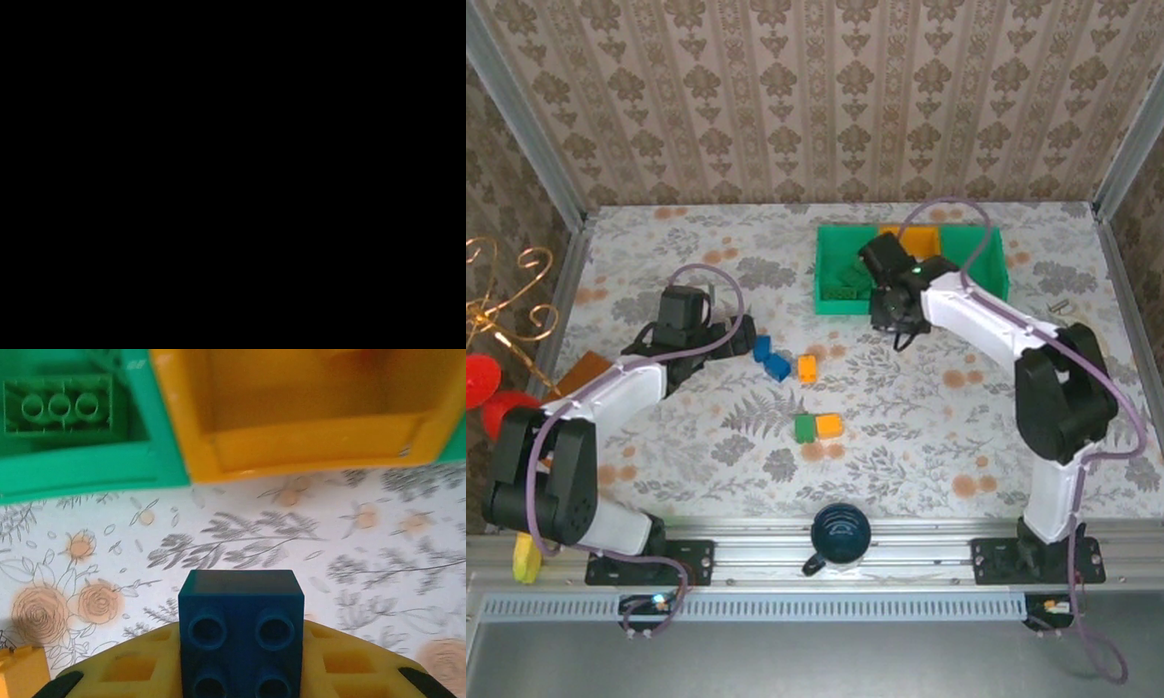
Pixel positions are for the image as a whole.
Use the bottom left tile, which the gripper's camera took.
### What depth does the camera see the dark blue brick located at (x=242, y=634) at? Use inches.
2.8 in

### Say the depth of the orange bin located at (x=309, y=443). Use inches.
5.3 in

### Could you estimate how far the green bin located at (x=76, y=473) is from the camera? Use inches.
5.9 in

### Is the point at (x=141, y=401) farther from the camera than the point at (x=272, y=480), or is it the other way around?
The point at (x=272, y=480)

### Distance of the point at (x=449, y=558) from the lens? Use inches.
6.8 in

### In terms of depth, which comes first from the camera: the point at (x=246, y=417) or the point at (x=379, y=694)?
The point at (x=379, y=694)

### Work out which of the point at (x=350, y=510) and the point at (x=246, y=631) is closer to the camera.
The point at (x=246, y=631)

